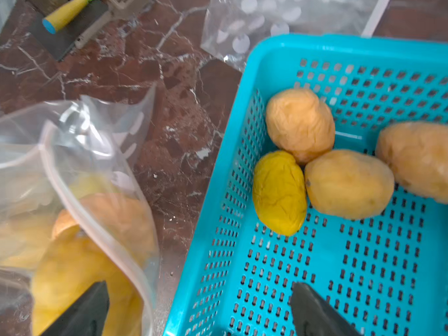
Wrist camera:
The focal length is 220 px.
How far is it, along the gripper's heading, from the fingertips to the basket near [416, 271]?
100 millimeters
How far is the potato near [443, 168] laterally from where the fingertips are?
right: 221 millimeters
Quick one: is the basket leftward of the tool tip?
no
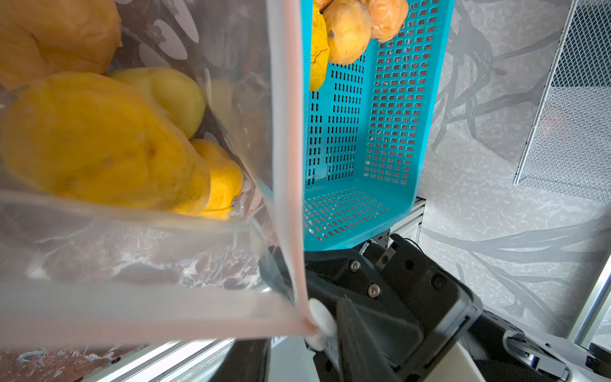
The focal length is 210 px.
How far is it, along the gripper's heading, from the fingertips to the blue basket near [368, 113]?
337 millimeters
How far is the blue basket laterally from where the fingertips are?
right: 115 millimeters
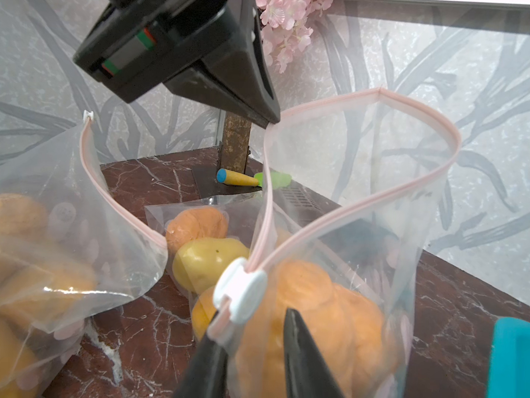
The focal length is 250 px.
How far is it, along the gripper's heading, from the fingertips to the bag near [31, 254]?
55 millimeters
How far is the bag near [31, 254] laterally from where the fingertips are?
left: 140 millimeters
